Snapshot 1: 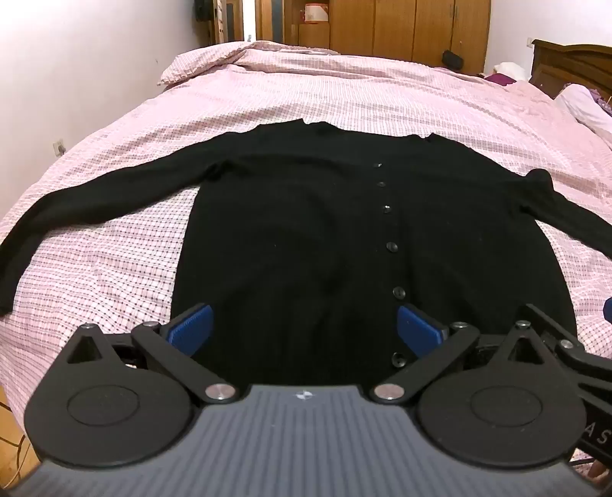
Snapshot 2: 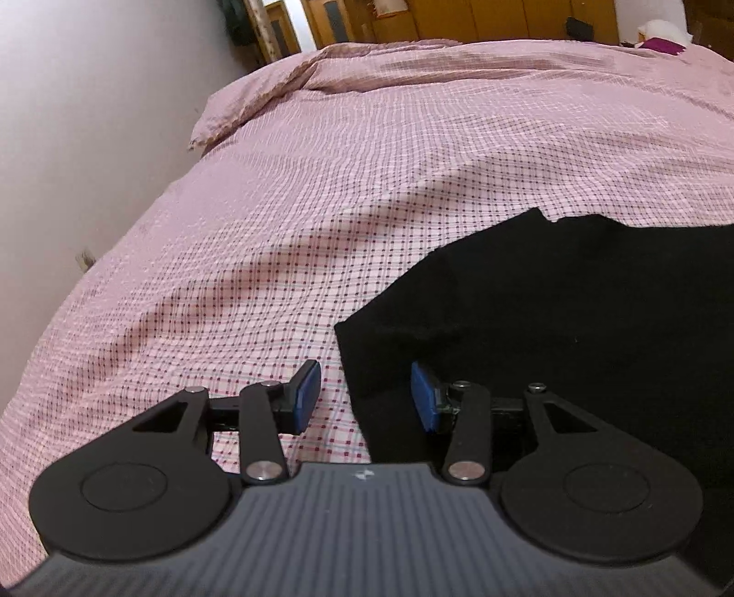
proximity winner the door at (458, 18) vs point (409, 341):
Point (409, 341)
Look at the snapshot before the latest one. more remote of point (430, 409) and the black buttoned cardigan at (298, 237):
The black buttoned cardigan at (298, 237)
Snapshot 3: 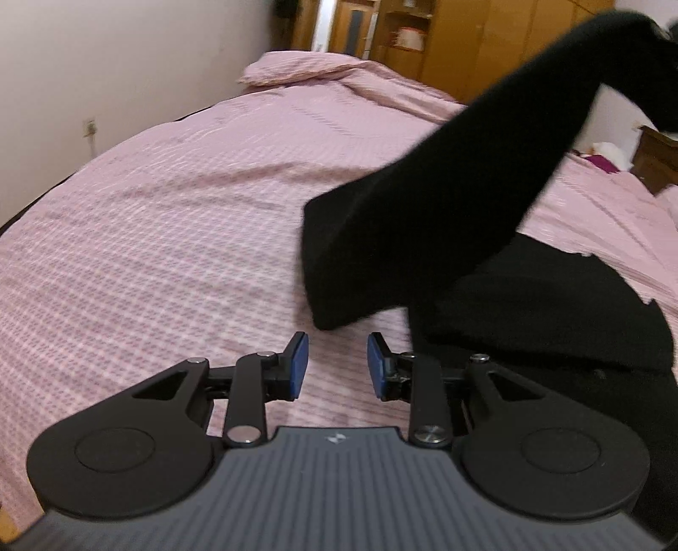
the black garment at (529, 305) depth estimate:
288 mm
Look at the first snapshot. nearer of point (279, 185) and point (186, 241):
Point (186, 241)
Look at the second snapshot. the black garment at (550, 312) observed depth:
156 mm
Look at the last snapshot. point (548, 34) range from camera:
1739 mm
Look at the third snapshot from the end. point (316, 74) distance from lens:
921 mm
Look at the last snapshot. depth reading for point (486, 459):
49 mm
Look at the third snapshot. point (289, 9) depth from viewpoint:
2112 mm
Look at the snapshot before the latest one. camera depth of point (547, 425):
72 mm
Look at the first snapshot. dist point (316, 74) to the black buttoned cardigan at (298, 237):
889 mm
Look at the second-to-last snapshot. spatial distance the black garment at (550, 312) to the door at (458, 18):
2639 mm
